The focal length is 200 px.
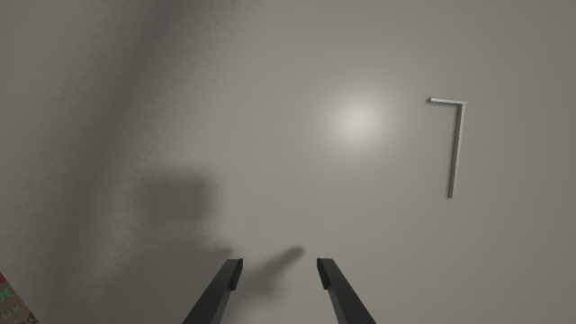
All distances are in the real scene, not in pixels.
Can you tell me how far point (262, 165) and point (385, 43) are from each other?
12.5 centimetres

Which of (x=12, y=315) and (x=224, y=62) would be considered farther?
(x=12, y=315)

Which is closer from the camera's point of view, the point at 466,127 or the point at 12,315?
the point at 466,127

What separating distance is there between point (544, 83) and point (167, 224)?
0.295 m

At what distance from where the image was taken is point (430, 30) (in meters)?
0.147

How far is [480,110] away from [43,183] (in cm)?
31.8

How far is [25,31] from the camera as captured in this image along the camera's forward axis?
13.9 centimetres

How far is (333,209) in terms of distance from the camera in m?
0.149

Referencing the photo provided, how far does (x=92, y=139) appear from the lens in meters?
0.142

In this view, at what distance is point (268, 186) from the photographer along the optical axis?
0.482 ft

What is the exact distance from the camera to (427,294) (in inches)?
6.01

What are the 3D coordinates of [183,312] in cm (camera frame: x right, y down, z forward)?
(-7.6, 11.0, 14.8)

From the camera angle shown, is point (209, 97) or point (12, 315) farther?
point (12, 315)

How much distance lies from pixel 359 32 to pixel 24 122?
9.57 inches

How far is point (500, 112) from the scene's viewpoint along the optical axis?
0.150m

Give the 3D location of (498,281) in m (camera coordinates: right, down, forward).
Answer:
(0.159, 0.090, 0.154)

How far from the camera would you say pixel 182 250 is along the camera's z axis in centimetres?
14.6
